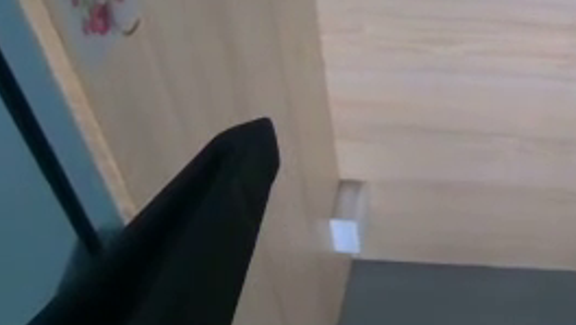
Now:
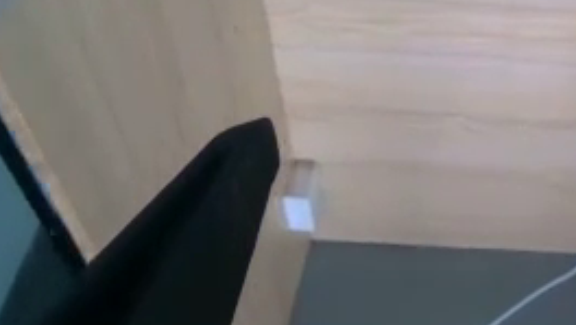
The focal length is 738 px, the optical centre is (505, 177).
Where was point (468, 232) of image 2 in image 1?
[514, 252]
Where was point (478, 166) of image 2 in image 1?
[529, 187]
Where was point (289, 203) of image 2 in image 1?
[335, 225]
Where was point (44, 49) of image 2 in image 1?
[136, 92]
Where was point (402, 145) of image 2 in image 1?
[452, 165]
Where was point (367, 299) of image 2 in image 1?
[413, 322]
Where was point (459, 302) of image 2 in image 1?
out of view
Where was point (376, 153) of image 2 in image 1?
[425, 174]
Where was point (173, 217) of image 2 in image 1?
on the gripper
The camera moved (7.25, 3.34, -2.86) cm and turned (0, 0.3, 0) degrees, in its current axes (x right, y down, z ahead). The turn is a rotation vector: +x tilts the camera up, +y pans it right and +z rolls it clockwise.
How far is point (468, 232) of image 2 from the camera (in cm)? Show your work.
In image 1: (514, 252)
Lens distortion: small
With the camera's turn undone = (514, 252) rotated by (0, -0.3, 0) degrees = (510, 252)
Shift in x = 510 - 468 = 42 px
Pixels from centre = 510 - 505 = 5 px
Depth = (focal length * move right - pixels from centre * move ahead) / shift = (738 * 7.25 - 5 * (-2.86)) / 42 = (5350.5 - (-14.3)) / 42 = 5364.8 / 42 = 127.7 cm
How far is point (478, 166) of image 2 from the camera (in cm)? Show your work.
In image 1: (529, 187)
Lens distortion: small
With the camera's turn undone = (529, 187) rotated by (0, -0.3, 0) degrees = (525, 187)
Shift in x = 525 - 478 = 47 px
Pixels from centre = 525 - 505 = 20 px
Depth = (focal length * move right - pixels from centre * move ahead) / shift = (738 * 7.25 - 20 * (-2.86)) / 47 = (5350.5 - (-57.2)) / 47 = 5407.7 / 47 = 115.1 cm
